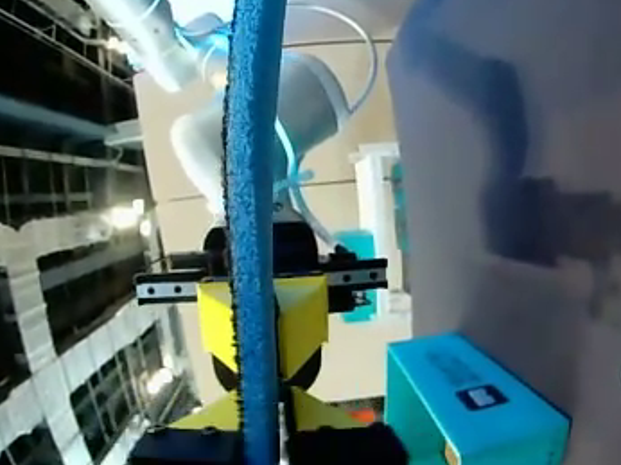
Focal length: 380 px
How far is point (166, 31) from me, looking through this camera? No need to be exact. 0.5m
How far is point (52, 99) from me, looking through this camera? No need to be exact. 4.6m
How far is point (164, 112) from me, looking through this camera? No need to be exact. 2.0m
How far is point (88, 415) from me, looking through this camera? No need to be exact. 4.9m
How far is point (548, 379) from me, looking through this camera? No need to be exact. 0.4m
How far is point (304, 130) from me, looking through this camera? No need to be exact. 0.4m
Point (164, 146) is less than 1.3m from camera, true? Nope
